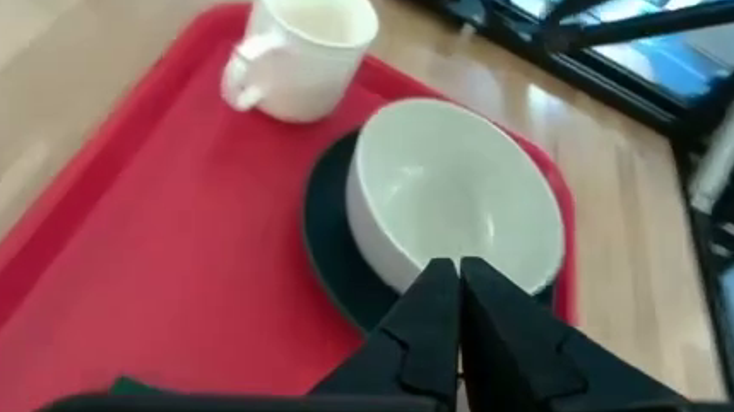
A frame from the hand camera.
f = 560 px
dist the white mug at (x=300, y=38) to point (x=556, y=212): 21.1 cm.
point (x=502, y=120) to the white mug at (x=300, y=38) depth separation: 20.0 cm.
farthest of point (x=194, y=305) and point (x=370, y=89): Point (x=370, y=89).
